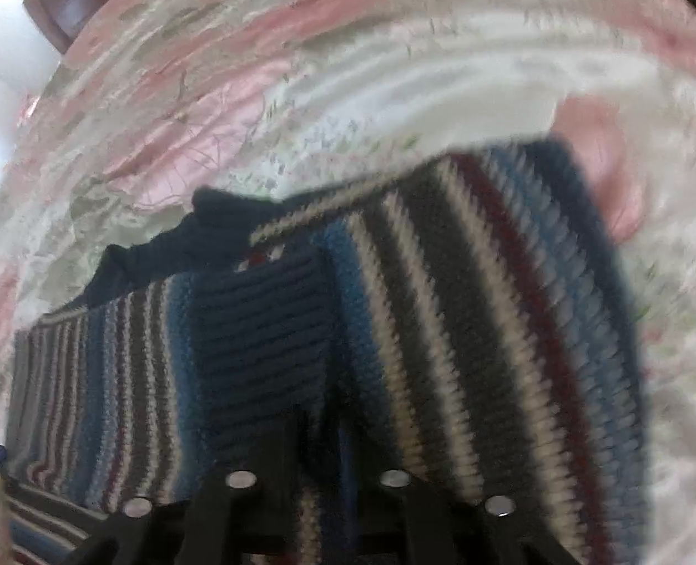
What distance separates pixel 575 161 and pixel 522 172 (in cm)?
3.3

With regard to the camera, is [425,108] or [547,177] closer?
[547,177]

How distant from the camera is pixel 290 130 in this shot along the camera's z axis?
0.201 m

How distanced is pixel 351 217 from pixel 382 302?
0.044m

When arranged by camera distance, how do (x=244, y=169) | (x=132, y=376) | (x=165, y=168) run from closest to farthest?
(x=132, y=376), (x=244, y=169), (x=165, y=168)

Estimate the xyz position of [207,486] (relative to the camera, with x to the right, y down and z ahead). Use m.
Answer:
(-0.033, 0.049, 0.066)

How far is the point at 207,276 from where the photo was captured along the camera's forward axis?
164 mm

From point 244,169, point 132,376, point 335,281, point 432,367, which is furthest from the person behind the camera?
point 244,169

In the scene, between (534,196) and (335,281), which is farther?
(335,281)

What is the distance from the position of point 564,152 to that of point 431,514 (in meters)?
0.142

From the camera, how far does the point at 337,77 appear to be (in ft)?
0.659

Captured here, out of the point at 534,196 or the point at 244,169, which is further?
the point at 244,169

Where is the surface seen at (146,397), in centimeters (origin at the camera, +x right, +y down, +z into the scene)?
(-11.2, 6.1, 15.7)

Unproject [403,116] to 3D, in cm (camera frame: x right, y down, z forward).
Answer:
(3.1, -9.2, 17.0)

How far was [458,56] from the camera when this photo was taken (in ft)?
0.555

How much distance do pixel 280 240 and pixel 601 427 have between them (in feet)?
0.507

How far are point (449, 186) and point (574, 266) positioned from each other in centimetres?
5.7

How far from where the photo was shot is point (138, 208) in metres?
0.252

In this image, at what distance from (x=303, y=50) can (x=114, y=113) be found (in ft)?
1.147

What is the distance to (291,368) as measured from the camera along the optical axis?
0.429ft

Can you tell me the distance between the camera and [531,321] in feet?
0.311

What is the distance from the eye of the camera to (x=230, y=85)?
0.855ft

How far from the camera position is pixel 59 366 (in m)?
0.216
